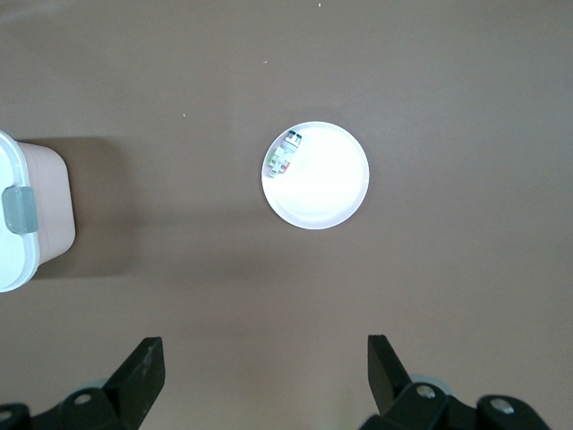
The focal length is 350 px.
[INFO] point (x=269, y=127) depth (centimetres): 60.3
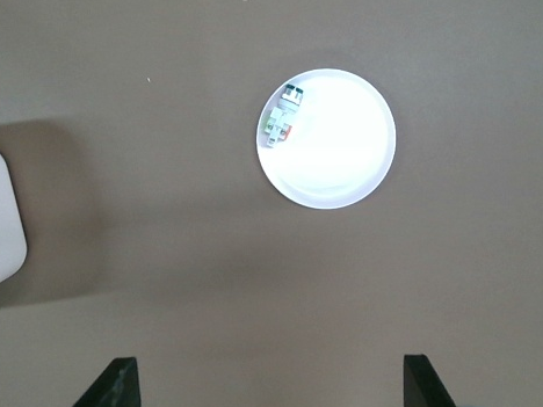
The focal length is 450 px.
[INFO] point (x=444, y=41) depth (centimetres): 57.3
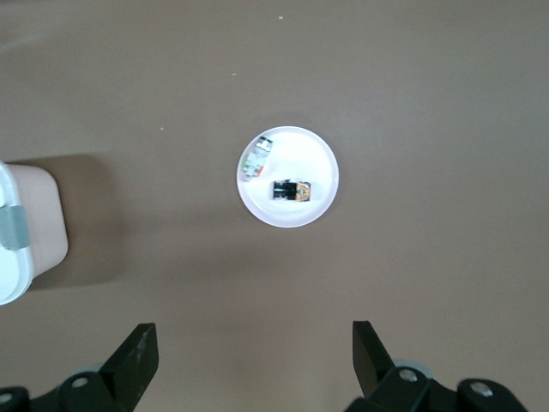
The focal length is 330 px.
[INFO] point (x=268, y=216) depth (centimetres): 62.5
